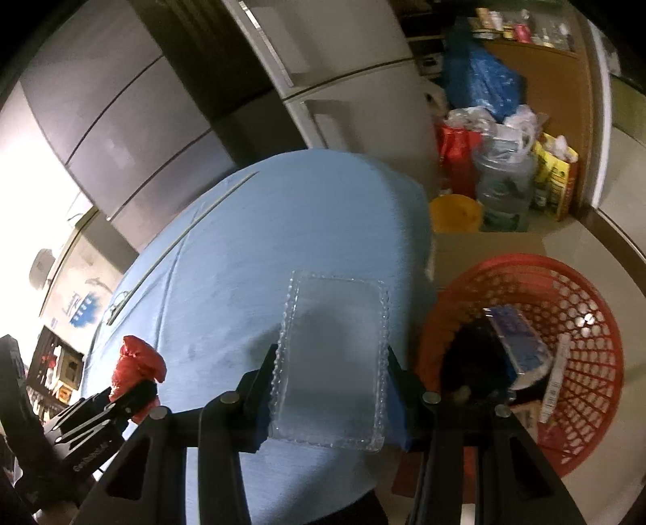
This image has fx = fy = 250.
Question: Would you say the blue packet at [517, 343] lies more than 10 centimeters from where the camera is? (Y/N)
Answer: Y

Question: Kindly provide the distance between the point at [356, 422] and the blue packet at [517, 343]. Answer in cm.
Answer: 20.5 centimeters

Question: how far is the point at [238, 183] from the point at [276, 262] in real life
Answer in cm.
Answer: 39.4 centimeters

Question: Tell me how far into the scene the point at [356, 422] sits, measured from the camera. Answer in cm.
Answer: 8.5 centimeters

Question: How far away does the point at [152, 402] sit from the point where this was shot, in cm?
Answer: 15.7 centimeters

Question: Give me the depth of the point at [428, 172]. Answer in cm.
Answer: 93.2 centimeters

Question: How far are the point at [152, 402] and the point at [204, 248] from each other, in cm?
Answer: 32.2 centimeters

